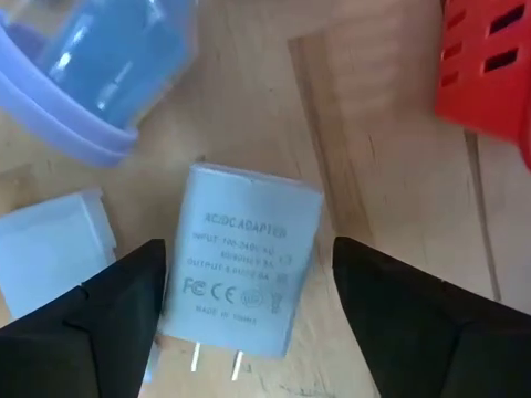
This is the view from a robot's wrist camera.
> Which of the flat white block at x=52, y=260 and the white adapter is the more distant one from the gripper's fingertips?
the flat white block
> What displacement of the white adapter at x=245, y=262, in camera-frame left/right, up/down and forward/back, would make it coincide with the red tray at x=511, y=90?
right: 43 mm, then up: 35 mm, then back: 34 mm
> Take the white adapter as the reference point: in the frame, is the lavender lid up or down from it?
up
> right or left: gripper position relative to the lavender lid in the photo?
right
